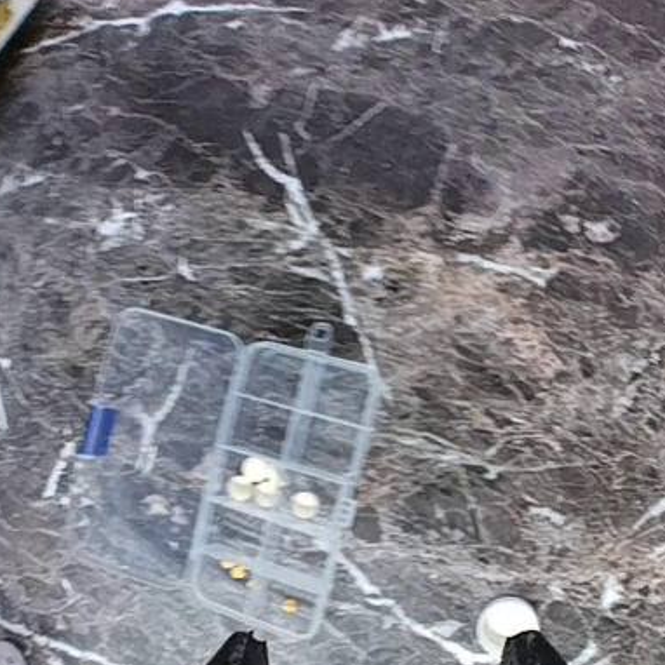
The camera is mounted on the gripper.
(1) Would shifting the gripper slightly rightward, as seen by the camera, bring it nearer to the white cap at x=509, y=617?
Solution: Yes.
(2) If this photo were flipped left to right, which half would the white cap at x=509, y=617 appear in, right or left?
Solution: Left.
